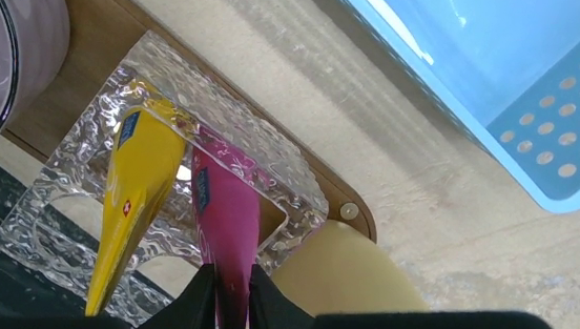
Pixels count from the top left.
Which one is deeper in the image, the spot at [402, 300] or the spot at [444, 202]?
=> the spot at [444, 202]
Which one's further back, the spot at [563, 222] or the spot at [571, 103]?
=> the spot at [563, 222]
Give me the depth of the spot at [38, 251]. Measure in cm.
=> 17.5 centimetres
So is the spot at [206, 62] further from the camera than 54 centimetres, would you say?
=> no
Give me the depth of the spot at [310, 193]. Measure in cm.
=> 18.8 centimetres
